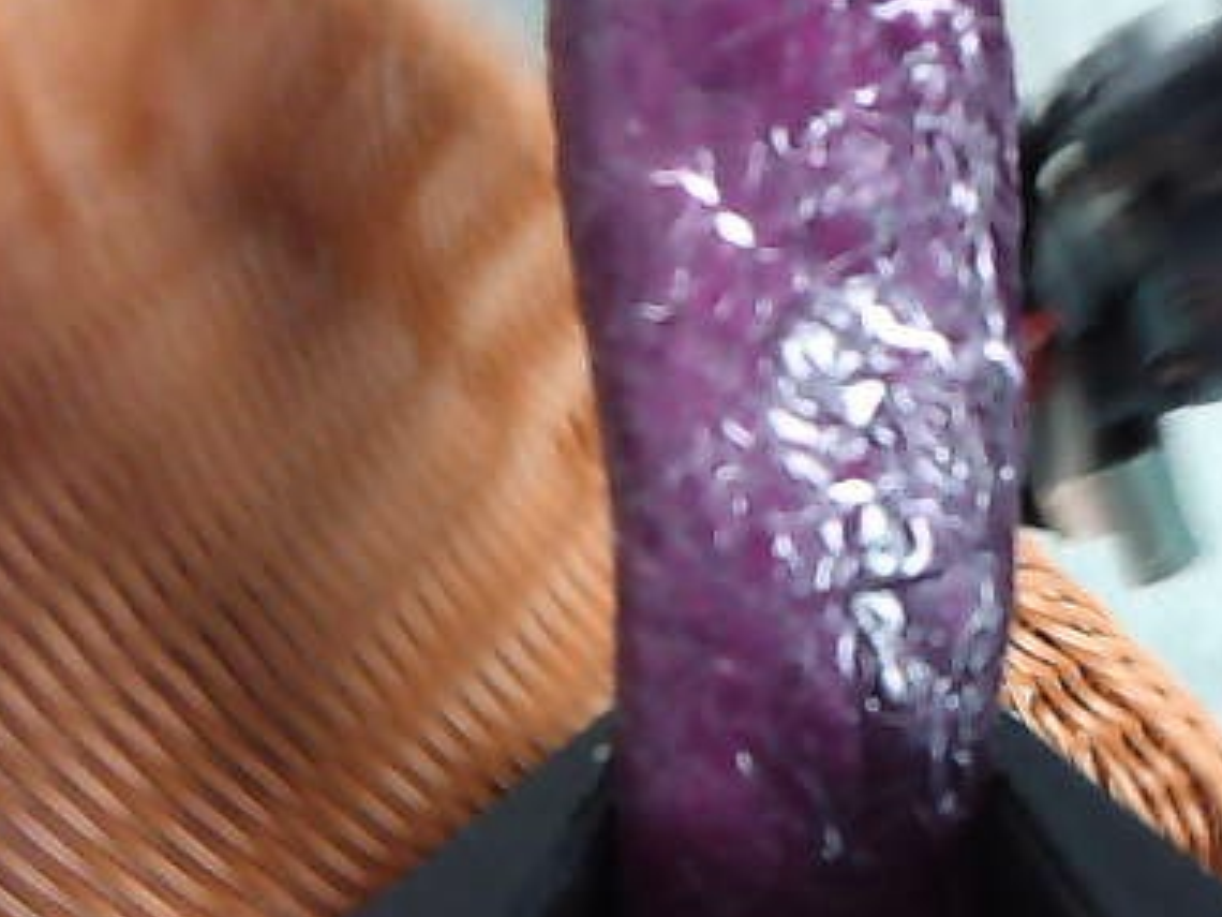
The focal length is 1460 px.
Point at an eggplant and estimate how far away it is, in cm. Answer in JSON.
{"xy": [783, 387], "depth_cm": 9.3}
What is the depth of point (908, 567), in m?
0.10
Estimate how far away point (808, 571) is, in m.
0.10
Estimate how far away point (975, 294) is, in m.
0.10
